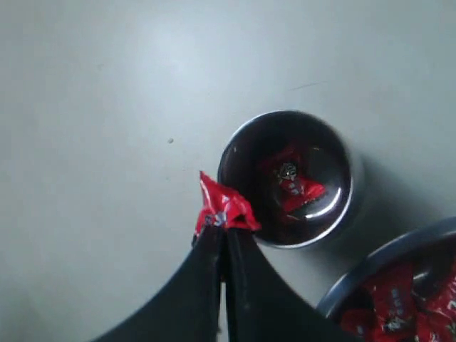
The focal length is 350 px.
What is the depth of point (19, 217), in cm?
33.9
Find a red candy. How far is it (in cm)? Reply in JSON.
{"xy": [358, 320], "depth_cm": 19.6}
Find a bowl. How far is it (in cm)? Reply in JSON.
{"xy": [286, 151], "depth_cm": 21.3}
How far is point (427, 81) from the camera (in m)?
0.217
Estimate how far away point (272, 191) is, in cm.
21.9
